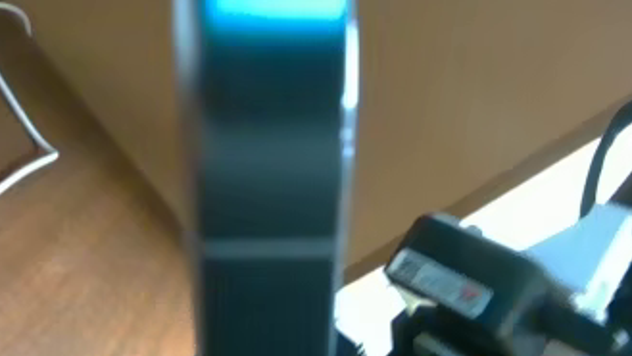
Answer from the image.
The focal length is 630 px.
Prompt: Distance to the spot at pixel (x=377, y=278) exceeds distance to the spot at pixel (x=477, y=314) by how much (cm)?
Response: 80.2 cm

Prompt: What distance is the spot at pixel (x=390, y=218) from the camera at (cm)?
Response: 95.3 cm

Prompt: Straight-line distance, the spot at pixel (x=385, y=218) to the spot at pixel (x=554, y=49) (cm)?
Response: 33.4 cm

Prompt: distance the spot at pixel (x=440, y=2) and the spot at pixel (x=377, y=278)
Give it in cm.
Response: 41.7 cm

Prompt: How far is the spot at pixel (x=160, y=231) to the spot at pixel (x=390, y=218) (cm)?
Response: 34.5 cm

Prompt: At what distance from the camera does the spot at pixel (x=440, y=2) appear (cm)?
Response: 85.4 cm

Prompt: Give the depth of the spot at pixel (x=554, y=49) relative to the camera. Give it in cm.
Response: 86.2 cm

